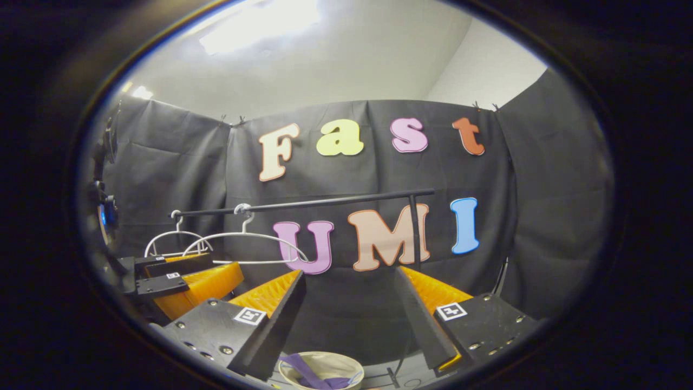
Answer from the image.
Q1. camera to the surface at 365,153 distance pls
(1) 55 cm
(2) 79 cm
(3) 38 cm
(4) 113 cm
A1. (2)

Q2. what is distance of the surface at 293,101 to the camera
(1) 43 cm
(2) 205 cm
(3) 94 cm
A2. (3)

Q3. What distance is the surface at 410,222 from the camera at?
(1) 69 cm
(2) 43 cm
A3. (1)

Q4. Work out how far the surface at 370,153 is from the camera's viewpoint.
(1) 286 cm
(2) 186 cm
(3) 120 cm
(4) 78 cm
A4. (4)

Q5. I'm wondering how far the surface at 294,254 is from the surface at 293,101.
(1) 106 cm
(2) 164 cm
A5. (1)

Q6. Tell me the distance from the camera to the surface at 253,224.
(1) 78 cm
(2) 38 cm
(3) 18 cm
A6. (1)

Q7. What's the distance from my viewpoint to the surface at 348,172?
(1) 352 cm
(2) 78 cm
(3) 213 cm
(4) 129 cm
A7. (2)

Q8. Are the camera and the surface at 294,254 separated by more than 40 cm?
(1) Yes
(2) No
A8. (1)

